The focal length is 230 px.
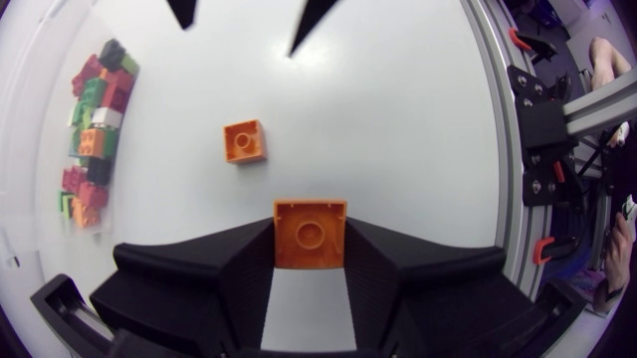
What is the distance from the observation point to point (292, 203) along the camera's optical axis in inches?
3.54

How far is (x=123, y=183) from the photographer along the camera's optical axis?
20.4 cm

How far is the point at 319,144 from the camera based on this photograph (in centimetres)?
20.1

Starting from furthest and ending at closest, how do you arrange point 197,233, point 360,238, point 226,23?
point 226,23 → point 197,233 → point 360,238

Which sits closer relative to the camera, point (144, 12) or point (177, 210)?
point (177, 210)

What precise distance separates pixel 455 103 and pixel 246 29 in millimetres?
252

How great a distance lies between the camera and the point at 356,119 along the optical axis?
204 mm

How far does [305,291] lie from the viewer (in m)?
0.18

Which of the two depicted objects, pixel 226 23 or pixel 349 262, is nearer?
pixel 349 262

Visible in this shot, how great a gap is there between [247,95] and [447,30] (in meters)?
0.27

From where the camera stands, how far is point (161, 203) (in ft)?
0.65

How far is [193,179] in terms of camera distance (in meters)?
0.20

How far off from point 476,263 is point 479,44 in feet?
1.06

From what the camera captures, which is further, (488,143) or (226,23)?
(226,23)

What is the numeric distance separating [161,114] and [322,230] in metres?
0.23

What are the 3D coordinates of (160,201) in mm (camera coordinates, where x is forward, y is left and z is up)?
(199, 157, -42)

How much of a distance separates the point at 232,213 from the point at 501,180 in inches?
11.44

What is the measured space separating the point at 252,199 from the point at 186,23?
0.504 feet

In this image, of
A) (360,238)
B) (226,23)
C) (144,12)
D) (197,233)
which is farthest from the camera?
(144,12)

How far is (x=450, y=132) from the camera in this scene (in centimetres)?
19.9

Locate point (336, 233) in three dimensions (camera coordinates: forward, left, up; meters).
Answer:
(0.092, -0.012, -0.030)

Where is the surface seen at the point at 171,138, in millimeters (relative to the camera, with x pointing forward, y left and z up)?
(209, 147, 25)

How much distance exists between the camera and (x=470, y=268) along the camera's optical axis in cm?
3.4
